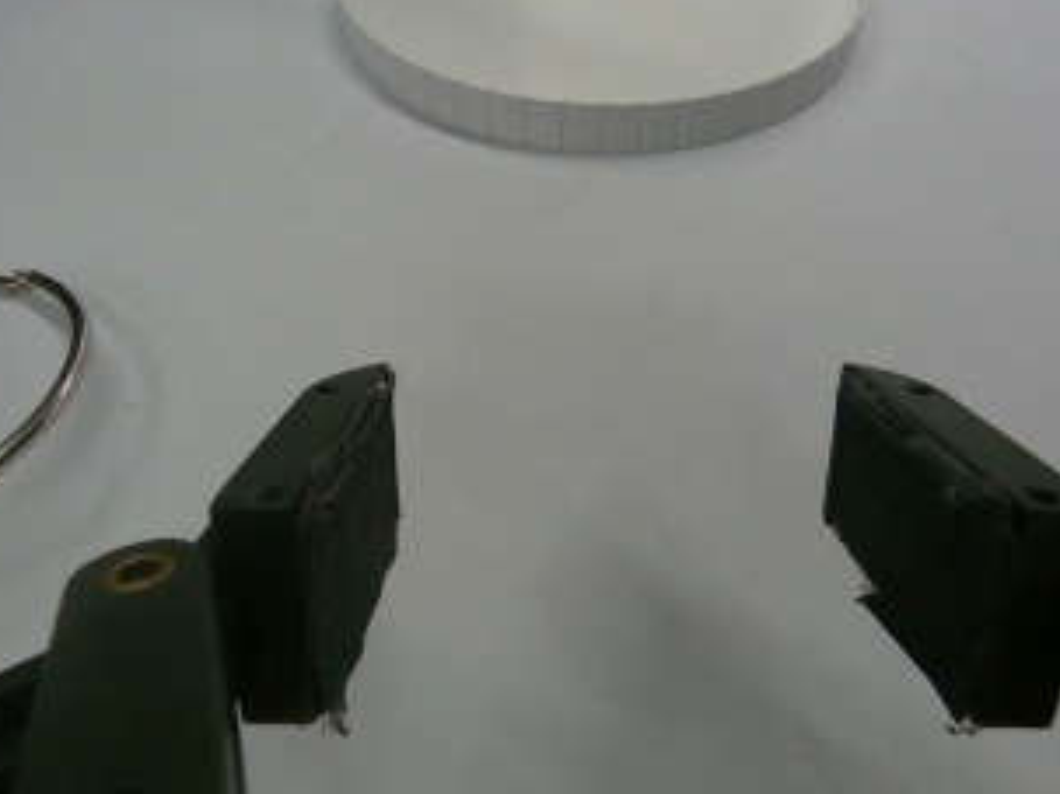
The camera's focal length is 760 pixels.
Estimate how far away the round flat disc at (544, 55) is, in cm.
22.6
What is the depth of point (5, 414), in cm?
15.7
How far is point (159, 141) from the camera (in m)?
0.211
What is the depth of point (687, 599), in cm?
13.6
